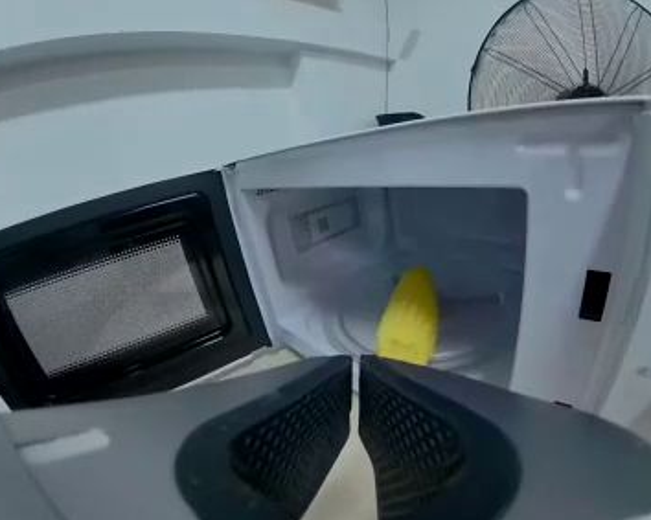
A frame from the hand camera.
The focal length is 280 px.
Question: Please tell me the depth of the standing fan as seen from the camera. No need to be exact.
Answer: 47 centimetres

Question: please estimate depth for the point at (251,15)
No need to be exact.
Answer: 81 centimetres

